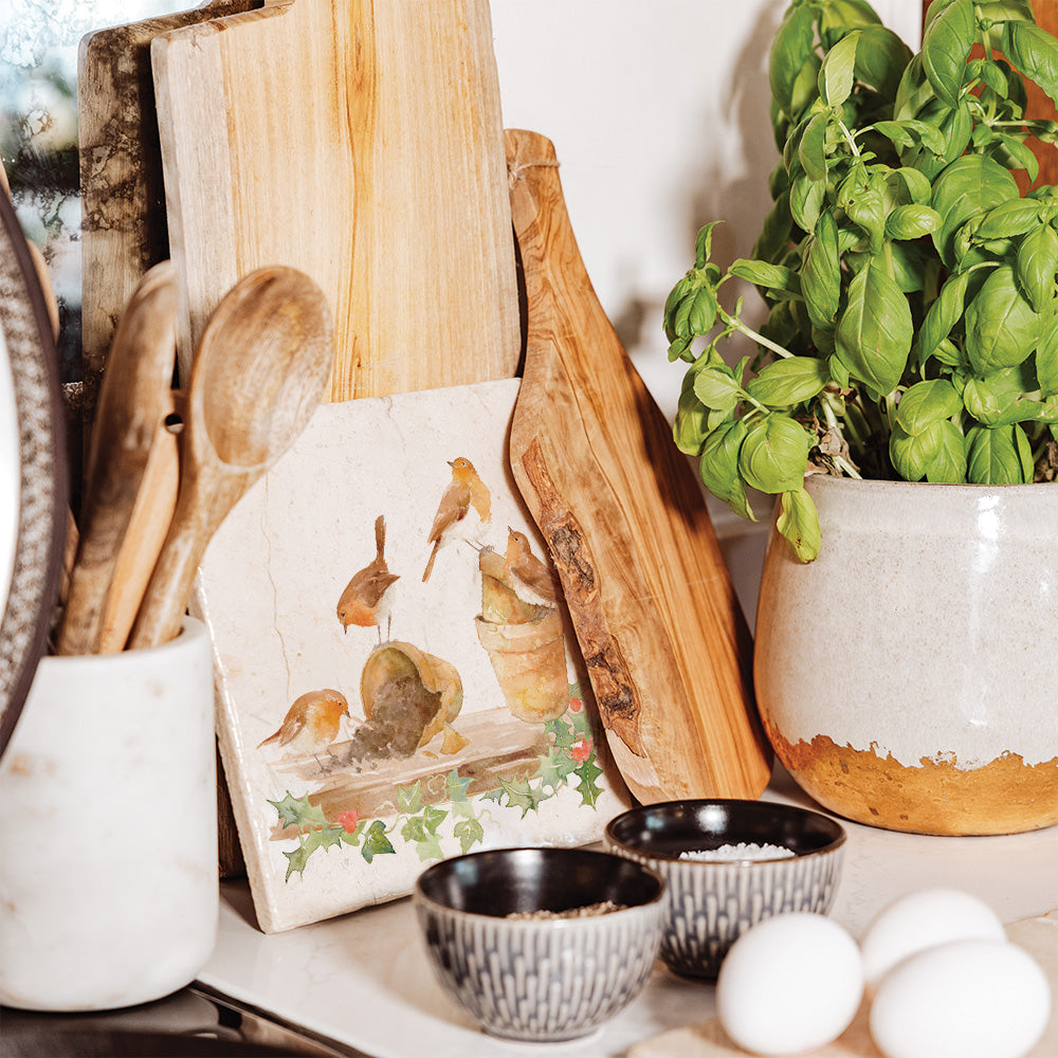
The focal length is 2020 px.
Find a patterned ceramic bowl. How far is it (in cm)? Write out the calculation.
Location: (535, 946)
Edge pixels: (423, 931), (660, 942)
Size in the image = √((660 − 423)² + (942 − 931)²) = 237 px
True size ≈ 8.7 cm
Distance from the camera = focal length × true size ÷ size in the image = 2020 × 8.7 ÷ 237 = 74.2 cm
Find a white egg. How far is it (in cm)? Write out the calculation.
Location: (924, 928)
Edge pixels: (860, 950), (987, 906)
Size in the image = √((987 − 860)² + (950 − 906)²) = 134 px
True size ≈ 5.0 cm
Distance from the camera = focal length × true size ÷ size in the image = 2020 × 5.0 ÷ 134 = 75.4 cm
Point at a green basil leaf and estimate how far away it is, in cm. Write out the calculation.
Location: (875, 330)
Edge pixels: (873, 263), (878, 394)
Size in the image = √((878 − 873)² + (394 − 263)²) = 131 px
True size ≈ 5.9 cm
Distance from the camera = focal length × true size ÷ size in the image = 2020 × 5.9 ÷ 131 = 91.0 cm
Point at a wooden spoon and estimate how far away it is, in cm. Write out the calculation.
Location: (120, 449)
Edge pixels: (75, 652), (164, 261)
Size in the image = √((164 − 75)² + (652 − 261)²) = 401 px
True size ≈ 15.9 cm
Distance from the camera = focal length × true size ÷ size in the image = 2020 × 15.9 ÷ 401 = 80.1 cm
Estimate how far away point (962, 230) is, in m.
0.917
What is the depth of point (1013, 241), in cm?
91.6
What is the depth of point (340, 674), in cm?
90.0
